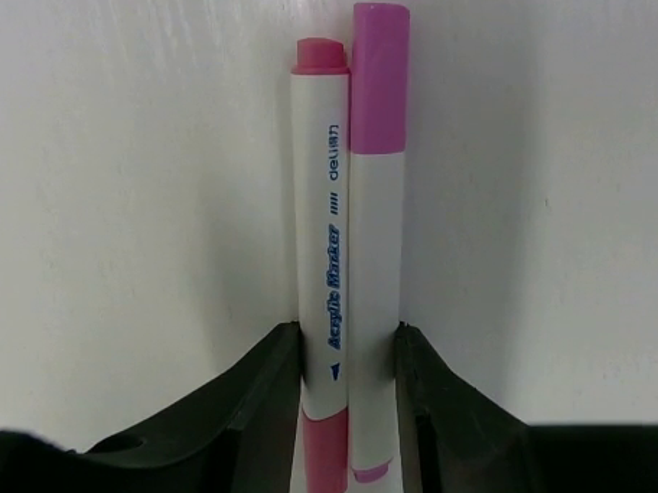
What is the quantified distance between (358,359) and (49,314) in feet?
0.270

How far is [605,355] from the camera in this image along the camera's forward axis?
14.7 cm

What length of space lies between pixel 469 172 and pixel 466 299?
0.109 ft

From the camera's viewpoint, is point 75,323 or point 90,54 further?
point 75,323

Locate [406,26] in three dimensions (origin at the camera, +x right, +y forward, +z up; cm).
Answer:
(1.6, 11.7, 4.5)

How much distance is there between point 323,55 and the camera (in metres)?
0.117

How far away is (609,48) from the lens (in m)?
0.123

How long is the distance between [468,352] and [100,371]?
0.100 metres

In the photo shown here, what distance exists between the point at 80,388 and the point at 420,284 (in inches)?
3.87

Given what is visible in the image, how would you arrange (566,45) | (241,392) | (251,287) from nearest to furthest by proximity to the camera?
(241,392) → (566,45) → (251,287)

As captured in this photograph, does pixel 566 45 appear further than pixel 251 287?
No

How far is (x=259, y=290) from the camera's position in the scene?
14.6cm

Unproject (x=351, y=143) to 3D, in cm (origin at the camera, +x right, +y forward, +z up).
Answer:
(0.5, 12.4, 2.2)

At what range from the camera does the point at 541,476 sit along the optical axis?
0.031 meters

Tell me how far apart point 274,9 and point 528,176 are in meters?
0.069

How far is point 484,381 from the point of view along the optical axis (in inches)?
5.99

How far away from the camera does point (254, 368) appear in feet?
0.362

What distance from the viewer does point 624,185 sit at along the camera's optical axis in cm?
13.3

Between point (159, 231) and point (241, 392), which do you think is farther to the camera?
point (159, 231)

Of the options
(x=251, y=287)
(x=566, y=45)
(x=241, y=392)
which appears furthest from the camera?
(x=251, y=287)

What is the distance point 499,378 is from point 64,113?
0.420ft

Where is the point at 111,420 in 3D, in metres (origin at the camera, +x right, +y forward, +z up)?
(-0.061, 0.163, -0.049)

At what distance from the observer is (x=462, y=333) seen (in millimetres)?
148
